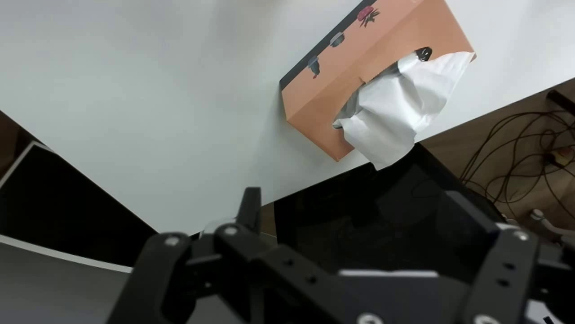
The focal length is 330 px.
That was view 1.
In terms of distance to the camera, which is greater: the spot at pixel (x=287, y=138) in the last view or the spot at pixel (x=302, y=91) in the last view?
The spot at pixel (x=287, y=138) in the last view.

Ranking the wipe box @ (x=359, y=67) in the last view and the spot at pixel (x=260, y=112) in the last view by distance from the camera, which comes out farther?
The spot at pixel (x=260, y=112) in the last view.

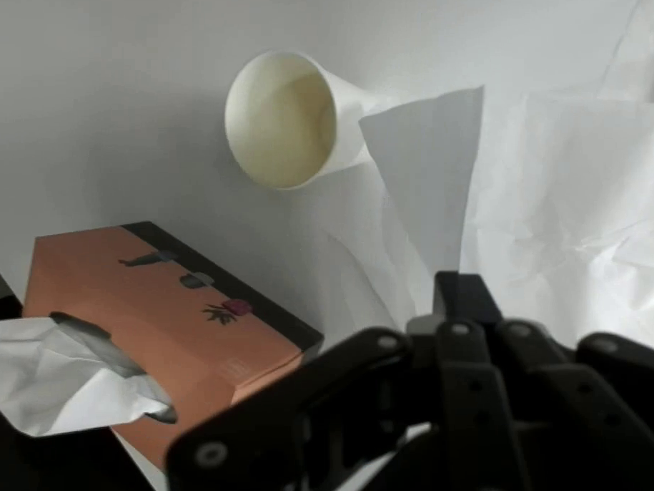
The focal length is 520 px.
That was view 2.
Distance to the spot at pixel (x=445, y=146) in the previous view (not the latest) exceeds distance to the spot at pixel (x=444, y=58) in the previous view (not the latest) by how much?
1.299 m.

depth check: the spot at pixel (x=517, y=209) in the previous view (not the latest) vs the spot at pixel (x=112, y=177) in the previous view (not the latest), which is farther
The spot at pixel (x=517, y=209) in the previous view (not the latest).

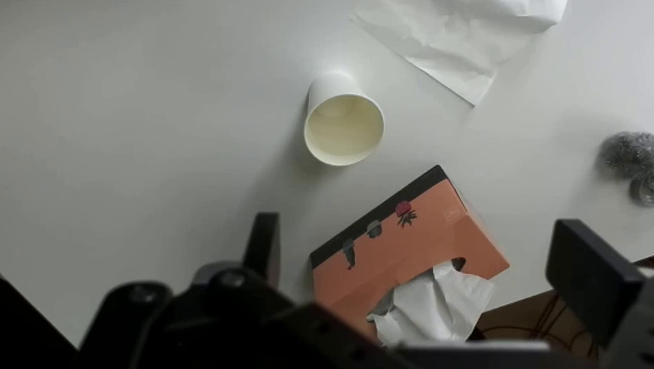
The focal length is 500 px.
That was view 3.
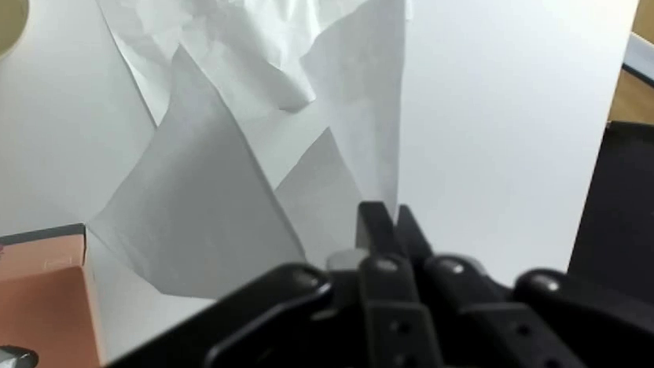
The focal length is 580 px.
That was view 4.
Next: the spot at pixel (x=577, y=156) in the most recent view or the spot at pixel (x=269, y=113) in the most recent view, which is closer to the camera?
The spot at pixel (x=269, y=113) in the most recent view.

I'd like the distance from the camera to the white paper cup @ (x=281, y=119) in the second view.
0.402 m.

